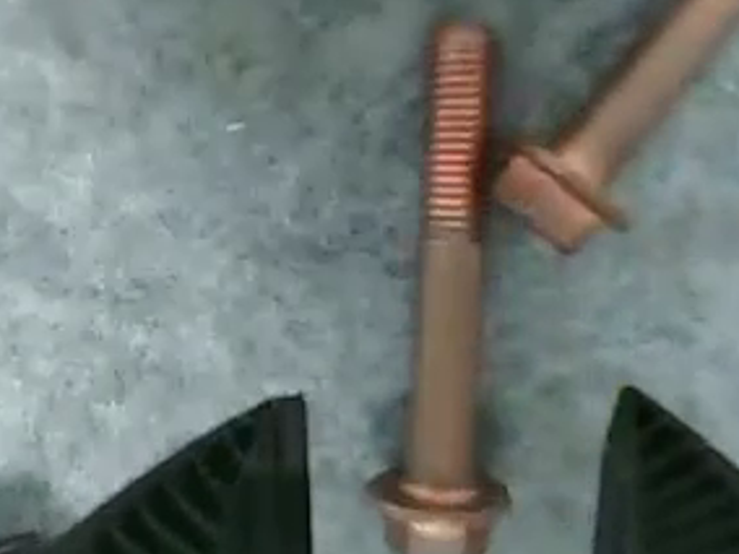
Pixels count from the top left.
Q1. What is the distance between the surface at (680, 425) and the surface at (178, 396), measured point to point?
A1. 2.5 inches

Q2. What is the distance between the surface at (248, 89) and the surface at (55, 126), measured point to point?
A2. 0.9 inches

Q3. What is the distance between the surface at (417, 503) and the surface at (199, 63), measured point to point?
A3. 2.4 inches

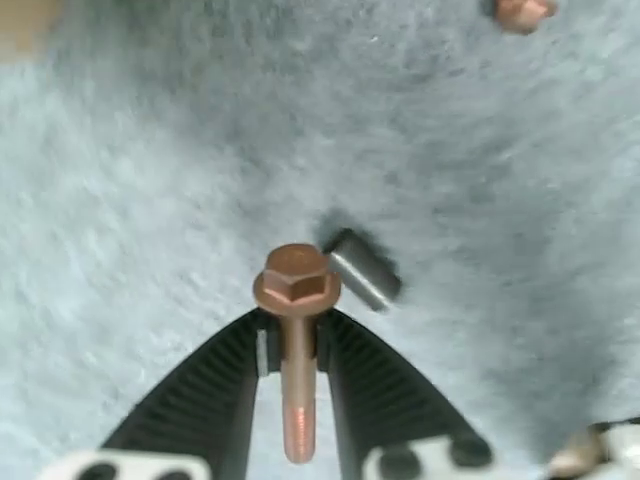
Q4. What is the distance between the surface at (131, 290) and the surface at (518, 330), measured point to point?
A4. 6.6 inches

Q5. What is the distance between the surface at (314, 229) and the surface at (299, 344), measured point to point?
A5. 2.3 inches

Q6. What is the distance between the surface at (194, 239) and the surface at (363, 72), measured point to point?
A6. 3.2 inches

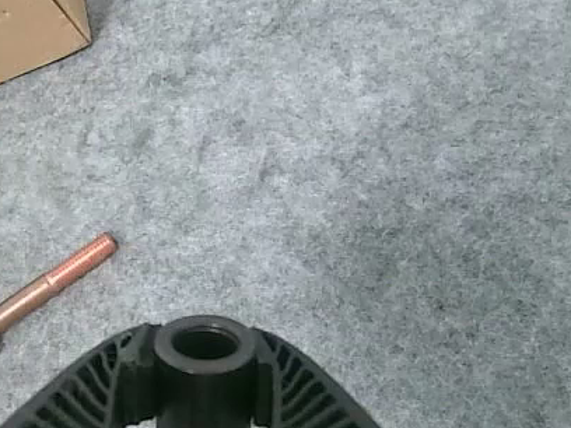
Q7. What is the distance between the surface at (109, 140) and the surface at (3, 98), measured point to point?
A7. 2.5 inches

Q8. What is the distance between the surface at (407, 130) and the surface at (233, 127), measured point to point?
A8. 2.7 inches

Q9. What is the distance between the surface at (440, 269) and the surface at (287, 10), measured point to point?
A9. 5.0 inches

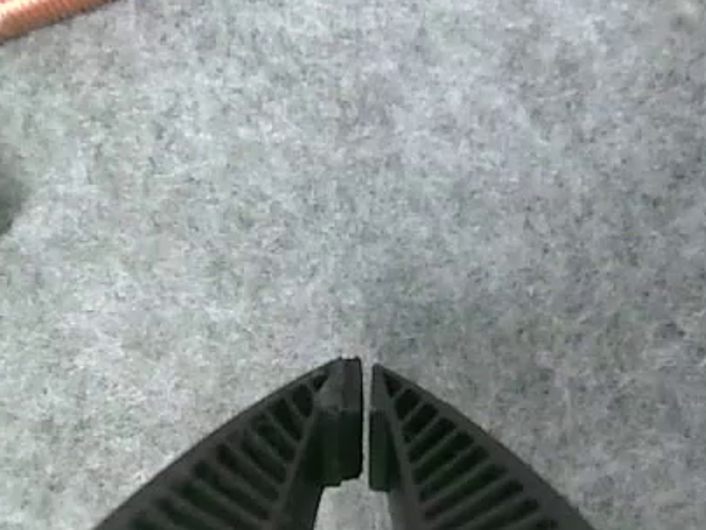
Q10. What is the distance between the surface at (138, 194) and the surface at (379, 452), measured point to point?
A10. 2.6 inches

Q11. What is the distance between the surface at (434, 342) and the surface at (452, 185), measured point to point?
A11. 1.1 inches

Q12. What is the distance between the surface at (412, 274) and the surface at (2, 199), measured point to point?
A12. 3.1 inches

